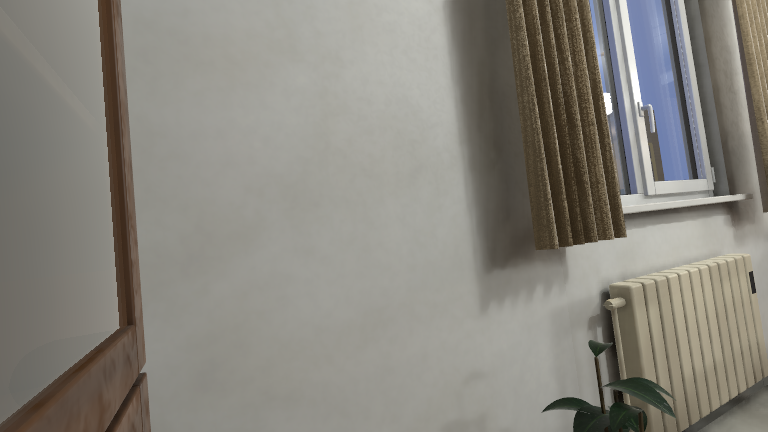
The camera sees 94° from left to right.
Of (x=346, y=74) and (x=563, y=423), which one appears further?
(x=563, y=423)

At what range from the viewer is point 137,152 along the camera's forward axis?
741 millimetres

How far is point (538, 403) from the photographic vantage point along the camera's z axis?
3.780ft

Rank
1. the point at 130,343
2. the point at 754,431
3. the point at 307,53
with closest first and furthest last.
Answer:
the point at 130,343, the point at 307,53, the point at 754,431

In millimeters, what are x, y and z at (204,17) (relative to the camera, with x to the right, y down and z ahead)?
(-414, -458, 823)

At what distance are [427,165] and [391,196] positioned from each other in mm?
157

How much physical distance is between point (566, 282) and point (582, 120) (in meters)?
0.554

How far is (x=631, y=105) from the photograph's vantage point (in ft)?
5.426

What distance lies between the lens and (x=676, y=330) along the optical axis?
134.5cm

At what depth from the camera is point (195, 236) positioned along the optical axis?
77.2 cm

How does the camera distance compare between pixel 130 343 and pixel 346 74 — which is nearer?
pixel 130 343

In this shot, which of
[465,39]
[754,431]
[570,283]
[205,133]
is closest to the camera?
[205,133]

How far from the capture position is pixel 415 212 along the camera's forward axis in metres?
1.020

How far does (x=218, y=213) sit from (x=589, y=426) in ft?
3.055

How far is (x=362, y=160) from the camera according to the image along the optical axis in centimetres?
96.3

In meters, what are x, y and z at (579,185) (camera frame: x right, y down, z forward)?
(0.587, -0.092, 1.072)

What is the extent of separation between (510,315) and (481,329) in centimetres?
12.4

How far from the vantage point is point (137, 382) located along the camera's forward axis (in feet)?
1.394

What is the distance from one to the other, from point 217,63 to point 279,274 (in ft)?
1.673

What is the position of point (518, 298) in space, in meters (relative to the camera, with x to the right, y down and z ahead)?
(0.436, 0.268, 1.159)

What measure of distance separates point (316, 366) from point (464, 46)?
3.451ft

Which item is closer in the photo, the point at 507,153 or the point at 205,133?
the point at 205,133

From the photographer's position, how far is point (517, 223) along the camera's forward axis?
118.9 centimetres
